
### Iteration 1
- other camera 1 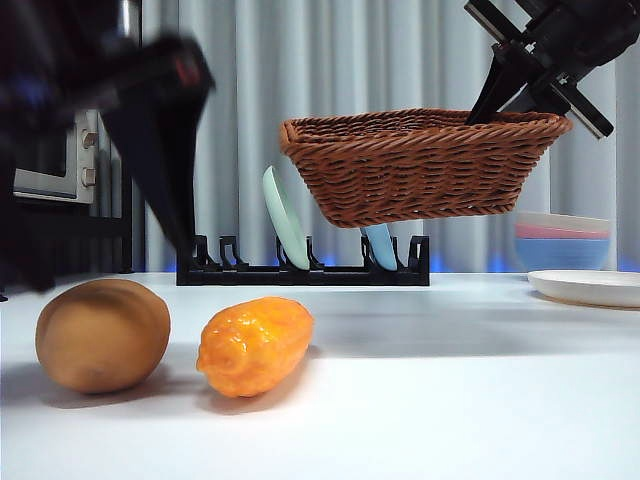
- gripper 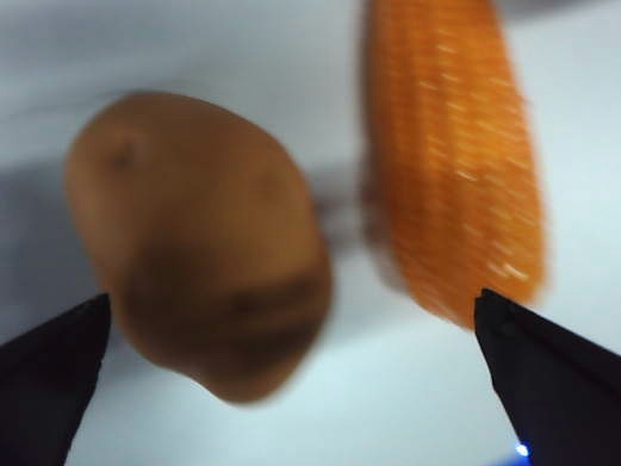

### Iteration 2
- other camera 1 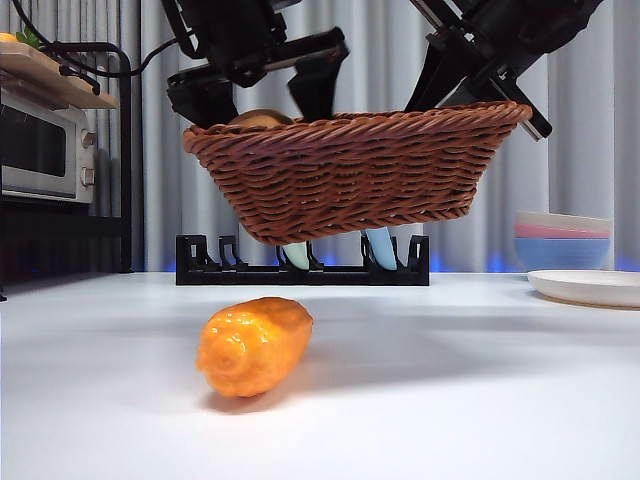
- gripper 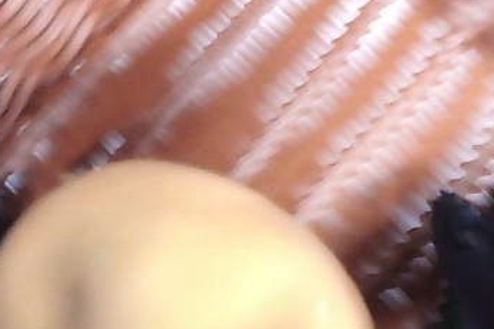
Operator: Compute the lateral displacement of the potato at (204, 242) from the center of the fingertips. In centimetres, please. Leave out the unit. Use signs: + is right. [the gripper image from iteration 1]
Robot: -2.5
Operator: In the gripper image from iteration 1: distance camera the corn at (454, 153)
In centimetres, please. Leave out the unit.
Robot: 17.9
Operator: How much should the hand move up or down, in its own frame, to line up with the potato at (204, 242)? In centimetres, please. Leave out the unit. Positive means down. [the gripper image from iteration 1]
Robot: -1.0
